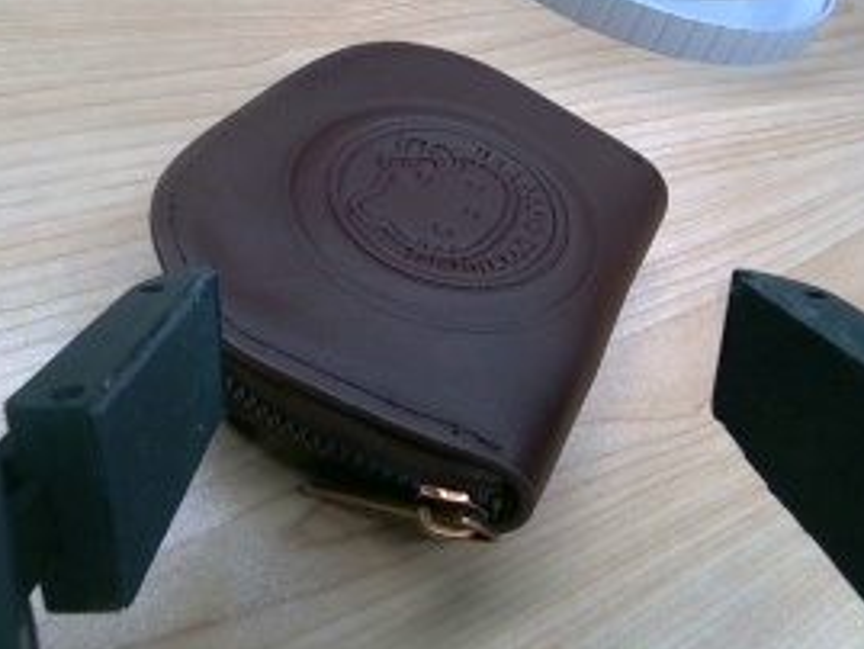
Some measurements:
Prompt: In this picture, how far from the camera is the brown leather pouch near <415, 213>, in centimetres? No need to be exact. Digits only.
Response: 13

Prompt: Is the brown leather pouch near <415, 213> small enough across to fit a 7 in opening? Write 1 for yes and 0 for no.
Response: 1

